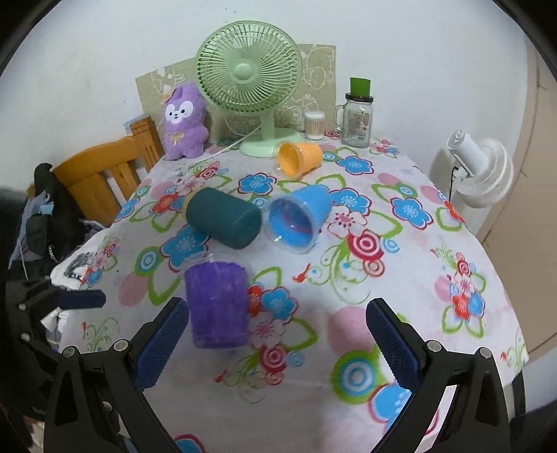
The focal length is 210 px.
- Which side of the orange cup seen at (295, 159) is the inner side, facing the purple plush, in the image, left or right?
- Left
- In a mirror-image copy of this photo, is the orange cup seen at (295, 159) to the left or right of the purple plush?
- Left
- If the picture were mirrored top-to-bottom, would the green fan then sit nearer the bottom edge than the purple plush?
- Yes
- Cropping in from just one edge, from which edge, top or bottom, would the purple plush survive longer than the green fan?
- Top
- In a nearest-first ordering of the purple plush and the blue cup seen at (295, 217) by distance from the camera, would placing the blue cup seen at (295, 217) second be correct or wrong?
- Wrong
